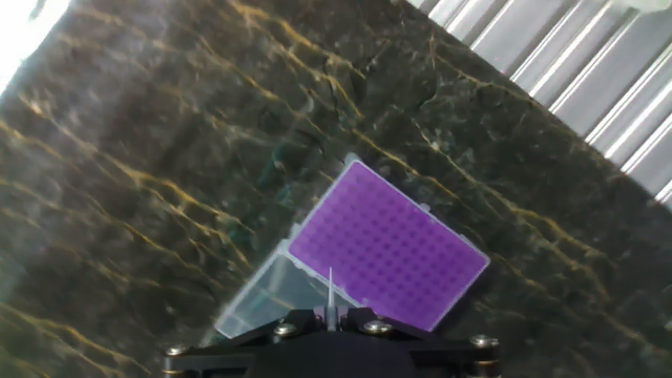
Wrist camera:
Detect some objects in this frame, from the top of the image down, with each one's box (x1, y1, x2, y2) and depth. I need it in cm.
1. ribbed metal drainboard: [408, 0, 672, 209], 35.7 cm
2. purple tube rack: [289, 161, 489, 331], 33.1 cm

